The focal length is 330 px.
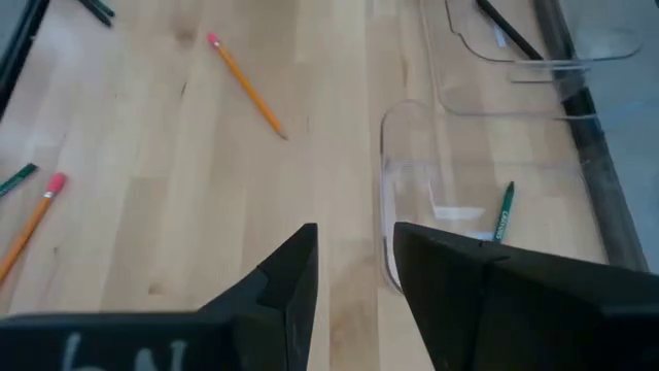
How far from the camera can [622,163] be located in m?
0.354

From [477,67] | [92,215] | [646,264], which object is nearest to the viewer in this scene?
[646,264]

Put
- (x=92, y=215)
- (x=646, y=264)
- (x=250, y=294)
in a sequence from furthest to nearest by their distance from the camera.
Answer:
(x=92, y=215)
(x=646, y=264)
(x=250, y=294)

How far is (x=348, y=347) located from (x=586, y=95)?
0.387 metres

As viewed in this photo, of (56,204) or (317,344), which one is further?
(56,204)

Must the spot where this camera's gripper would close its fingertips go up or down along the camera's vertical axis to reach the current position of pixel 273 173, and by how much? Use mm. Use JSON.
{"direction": "up", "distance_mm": 31}

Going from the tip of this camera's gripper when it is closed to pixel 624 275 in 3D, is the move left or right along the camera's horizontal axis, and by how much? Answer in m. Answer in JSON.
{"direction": "right", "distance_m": 0.035}

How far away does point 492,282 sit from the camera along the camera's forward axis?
0.060m

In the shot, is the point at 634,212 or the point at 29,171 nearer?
the point at 634,212

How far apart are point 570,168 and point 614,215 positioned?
63 millimetres

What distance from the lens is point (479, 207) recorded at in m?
0.362

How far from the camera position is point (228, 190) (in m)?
0.379

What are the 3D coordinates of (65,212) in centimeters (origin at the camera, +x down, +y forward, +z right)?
(3.2, 37.5, -29.7)

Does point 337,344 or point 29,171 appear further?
point 29,171

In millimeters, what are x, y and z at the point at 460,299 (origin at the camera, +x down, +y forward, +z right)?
(24, 69, 28)

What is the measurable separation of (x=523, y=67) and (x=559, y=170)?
14.6 cm

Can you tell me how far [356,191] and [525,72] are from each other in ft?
0.891

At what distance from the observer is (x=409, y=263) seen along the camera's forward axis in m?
0.097

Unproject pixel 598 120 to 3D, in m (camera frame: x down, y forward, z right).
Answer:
(-0.072, 0.371, 0.305)

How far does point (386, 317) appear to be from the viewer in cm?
32.5

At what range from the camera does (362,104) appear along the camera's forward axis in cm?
41.5

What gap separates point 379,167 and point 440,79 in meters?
0.147

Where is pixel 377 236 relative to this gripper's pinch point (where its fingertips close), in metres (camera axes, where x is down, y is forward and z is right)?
(0.036, 0.245, 0.043)

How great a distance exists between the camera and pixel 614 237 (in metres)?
0.338

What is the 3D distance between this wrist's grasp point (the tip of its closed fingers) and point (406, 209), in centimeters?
26.6

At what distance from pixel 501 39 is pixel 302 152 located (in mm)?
310

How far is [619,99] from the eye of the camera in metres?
0.373
